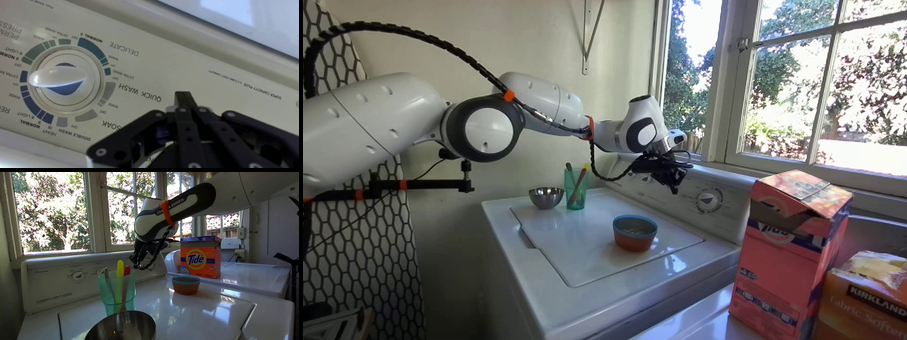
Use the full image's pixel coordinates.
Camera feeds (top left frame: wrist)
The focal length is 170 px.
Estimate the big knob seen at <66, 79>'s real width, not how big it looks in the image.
About 0.7 inches
